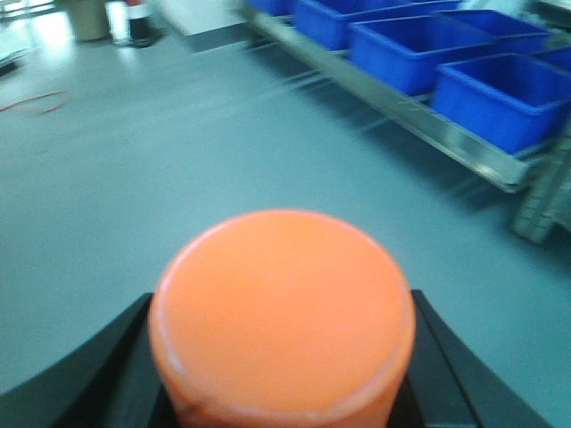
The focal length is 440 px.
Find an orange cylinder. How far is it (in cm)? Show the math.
Location: (281, 300)
Opposite edges: (148, 318), (415, 318)
Apparent size = 415 − 148 = 267 px
True size ≈ 5.1 cm
Distance = focal length × true size ÷ apparent size = 440 × 5.1 ÷ 267 = 8.4 cm
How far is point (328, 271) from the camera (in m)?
0.092
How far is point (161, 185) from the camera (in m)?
1.733
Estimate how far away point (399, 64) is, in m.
1.744
